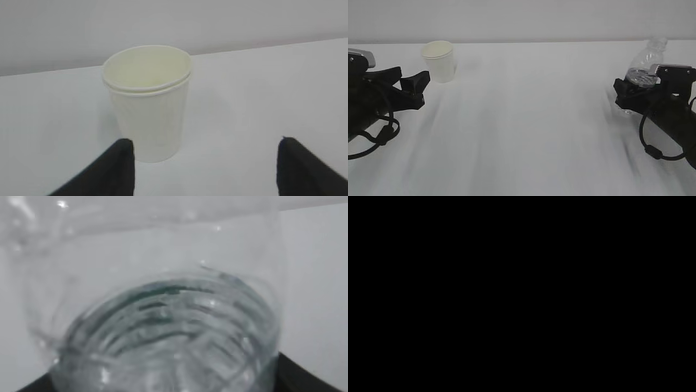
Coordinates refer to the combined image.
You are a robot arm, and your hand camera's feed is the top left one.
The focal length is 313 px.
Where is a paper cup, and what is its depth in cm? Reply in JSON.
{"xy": [148, 102], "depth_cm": 24.1}
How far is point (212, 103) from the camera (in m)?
0.370
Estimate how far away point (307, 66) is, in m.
0.450
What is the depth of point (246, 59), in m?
0.460
